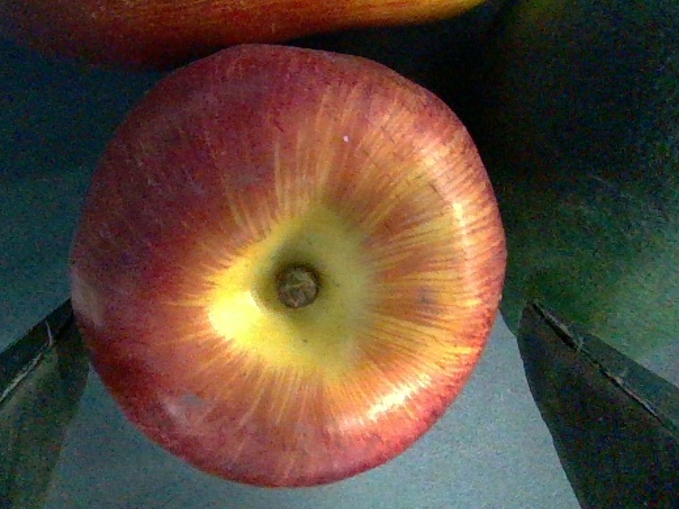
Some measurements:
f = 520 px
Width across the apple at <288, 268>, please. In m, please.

0.062m

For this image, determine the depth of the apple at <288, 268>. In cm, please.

7.7cm

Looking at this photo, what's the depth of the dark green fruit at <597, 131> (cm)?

8.5cm

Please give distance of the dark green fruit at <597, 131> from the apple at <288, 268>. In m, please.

0.057m

